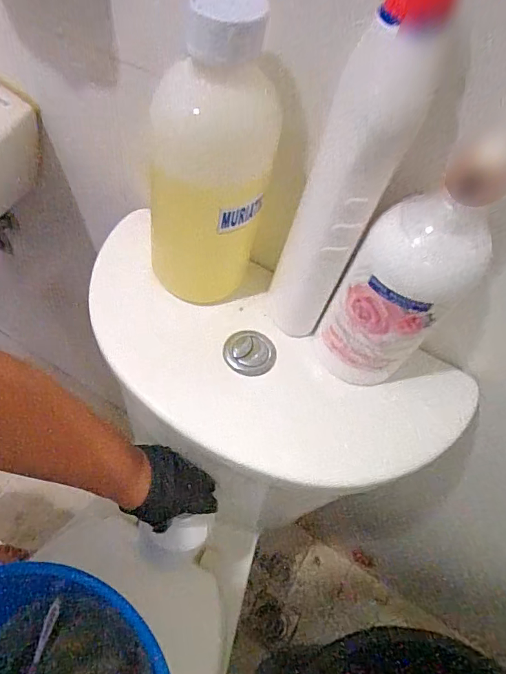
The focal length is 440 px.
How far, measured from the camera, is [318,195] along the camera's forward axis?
1.136 ft

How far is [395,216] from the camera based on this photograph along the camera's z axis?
0.330 meters

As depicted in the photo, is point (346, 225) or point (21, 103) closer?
point (346, 225)

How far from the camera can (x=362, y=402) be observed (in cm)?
40.8

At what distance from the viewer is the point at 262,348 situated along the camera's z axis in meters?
0.422

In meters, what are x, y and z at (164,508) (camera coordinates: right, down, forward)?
(-0.093, 0.182, 0.426)

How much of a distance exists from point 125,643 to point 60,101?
65.5cm

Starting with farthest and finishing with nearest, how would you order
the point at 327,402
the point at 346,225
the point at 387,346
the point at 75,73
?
1. the point at 75,73
2. the point at 327,402
3. the point at 387,346
4. the point at 346,225

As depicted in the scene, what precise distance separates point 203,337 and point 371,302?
6.07 inches

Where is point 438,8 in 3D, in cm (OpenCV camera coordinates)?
(9.0, -16.2, 26.2)

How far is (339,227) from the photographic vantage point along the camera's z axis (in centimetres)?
33.1

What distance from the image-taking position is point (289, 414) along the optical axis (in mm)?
389

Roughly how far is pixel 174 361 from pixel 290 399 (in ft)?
0.364

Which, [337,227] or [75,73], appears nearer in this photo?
[337,227]

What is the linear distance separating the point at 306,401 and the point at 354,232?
0.147m

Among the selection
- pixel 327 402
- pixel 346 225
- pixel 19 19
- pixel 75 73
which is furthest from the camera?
pixel 75 73

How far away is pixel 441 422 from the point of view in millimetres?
404

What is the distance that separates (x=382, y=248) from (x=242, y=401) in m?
0.165

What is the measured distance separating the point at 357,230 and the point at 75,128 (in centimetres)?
50.8

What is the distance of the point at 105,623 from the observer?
0.356 meters

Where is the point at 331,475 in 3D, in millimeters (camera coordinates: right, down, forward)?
(62, 119, 363)

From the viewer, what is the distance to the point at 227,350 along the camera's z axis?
0.413 metres

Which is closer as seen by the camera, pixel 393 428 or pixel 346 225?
pixel 346 225
